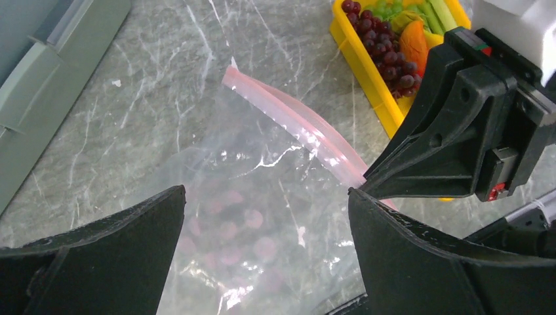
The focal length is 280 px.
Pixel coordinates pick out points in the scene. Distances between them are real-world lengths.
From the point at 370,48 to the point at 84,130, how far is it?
1.487 feet

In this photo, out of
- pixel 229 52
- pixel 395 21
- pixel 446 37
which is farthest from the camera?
pixel 395 21

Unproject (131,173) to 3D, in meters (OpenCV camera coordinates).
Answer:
(-0.208, 0.020, 0.401)

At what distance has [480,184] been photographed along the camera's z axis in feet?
0.62

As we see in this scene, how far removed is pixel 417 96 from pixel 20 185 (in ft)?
1.53

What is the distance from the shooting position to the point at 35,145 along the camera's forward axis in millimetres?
347

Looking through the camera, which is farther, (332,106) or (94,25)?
(332,106)

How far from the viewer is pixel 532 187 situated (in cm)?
56.5

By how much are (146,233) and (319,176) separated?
37.8 cm

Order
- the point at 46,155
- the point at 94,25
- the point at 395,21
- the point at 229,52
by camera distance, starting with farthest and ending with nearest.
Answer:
the point at 395,21 → the point at 229,52 → the point at 46,155 → the point at 94,25

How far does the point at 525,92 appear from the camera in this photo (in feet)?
0.45

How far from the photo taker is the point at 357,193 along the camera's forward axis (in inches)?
5.23

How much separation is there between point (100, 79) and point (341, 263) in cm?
46.0

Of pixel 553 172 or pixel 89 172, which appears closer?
pixel 89 172

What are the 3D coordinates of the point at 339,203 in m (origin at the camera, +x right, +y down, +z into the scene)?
(0.103, 0.072, 0.464)

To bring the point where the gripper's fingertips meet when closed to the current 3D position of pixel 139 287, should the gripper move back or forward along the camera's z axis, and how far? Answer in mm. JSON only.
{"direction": "back", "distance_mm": 48}

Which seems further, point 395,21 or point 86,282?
point 395,21

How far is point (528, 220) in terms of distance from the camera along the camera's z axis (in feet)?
1.76

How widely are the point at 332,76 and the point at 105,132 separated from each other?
0.38 m

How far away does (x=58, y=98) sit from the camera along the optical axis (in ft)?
1.14

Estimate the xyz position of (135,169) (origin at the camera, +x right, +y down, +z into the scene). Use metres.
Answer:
(-0.203, 0.015, 0.403)

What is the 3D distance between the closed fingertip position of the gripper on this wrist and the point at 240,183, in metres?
0.29

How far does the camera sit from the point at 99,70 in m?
0.41

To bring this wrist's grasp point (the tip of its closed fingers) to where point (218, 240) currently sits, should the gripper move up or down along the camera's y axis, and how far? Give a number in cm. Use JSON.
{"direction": "down", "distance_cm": 10.1}

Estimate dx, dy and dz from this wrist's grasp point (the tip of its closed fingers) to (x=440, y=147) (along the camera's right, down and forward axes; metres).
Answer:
(0.106, -0.024, 0.022)

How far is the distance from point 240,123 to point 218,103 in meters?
0.05

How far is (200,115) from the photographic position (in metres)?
0.44
